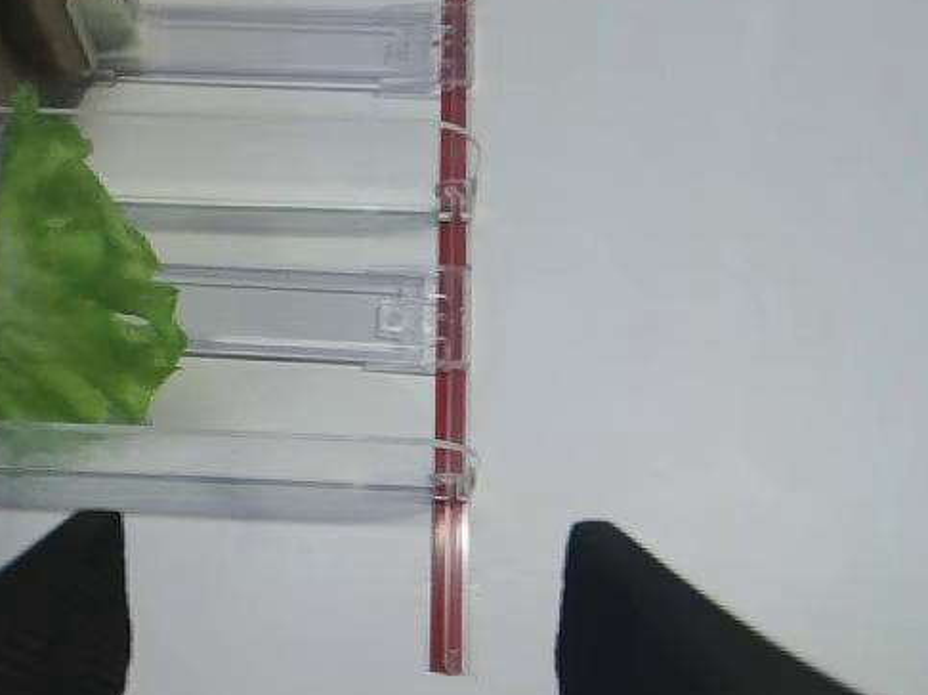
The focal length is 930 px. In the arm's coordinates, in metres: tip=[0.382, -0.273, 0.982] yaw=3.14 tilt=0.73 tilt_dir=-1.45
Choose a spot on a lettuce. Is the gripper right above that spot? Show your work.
Lettuce: at (71, 335)
Spot straight below the gripper: (413, 649)
Error right in the picture ≈ -0.098 m
Error up in the picture ≈ 0.088 m
Picture right, in the arm's axes = (cos(yaw), sin(yaw)) = (cos(3.14), sin(3.14)) = (-1.000, 0.002)
Picture up, in the arm's axes = (-sin(yaw), cos(yaw)) = (-0.002, -1.000)
Move = error right · picture right + error up · picture up = -0.098 · (-1.000, 0.002) + 0.088 · (-0.002, -1.000) = (0.098, -0.088) m
Goal = tip + move = (0.382, -0.273) + (0.098, -0.088) = (0.480, -0.361) m
Distance to move = √(0.098² + (-0.088)²) = 0.132 m
Lined up (within 0.02 m)? 0.132 ≥ 0.02, so no
